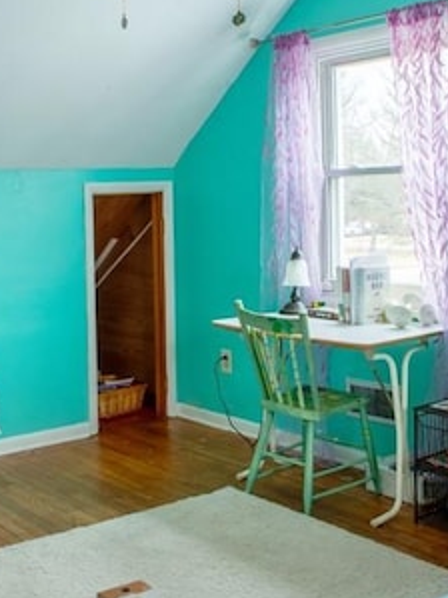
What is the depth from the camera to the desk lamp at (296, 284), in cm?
438.7
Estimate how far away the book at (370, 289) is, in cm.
403.5
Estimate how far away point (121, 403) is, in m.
5.62
